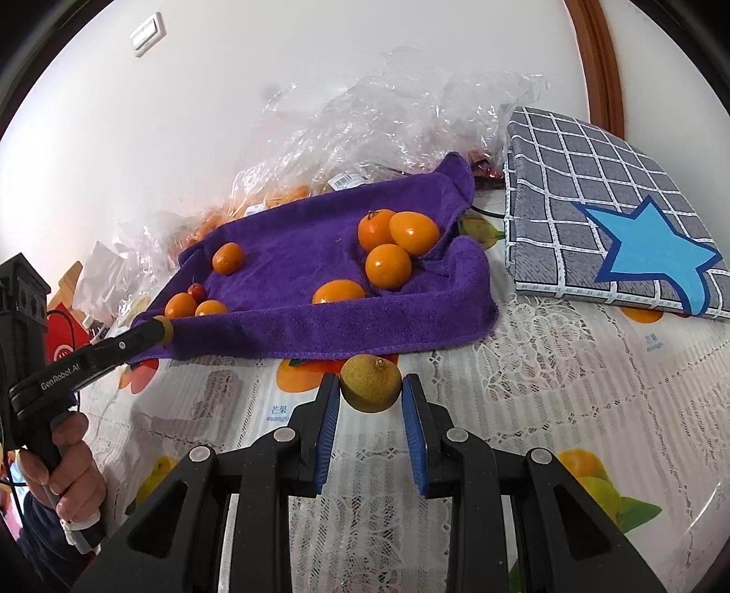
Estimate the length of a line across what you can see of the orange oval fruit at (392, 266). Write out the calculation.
True size: about 3.3 cm
Edges: (365, 266), (411, 266)
Apparent size = 411 - 365 = 46 px
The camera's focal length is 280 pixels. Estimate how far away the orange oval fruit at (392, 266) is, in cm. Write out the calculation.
Depth = focal length * true size / apparent size = 280 * 3.3 / 46 = 20.1 cm
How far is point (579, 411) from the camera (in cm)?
10.8
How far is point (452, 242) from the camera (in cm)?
18.6
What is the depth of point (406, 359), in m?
0.164
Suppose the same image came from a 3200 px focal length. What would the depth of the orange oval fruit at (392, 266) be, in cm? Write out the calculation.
Depth = focal length * true size / apparent size = 3200 * 3.3 / 46 = 229.6 cm
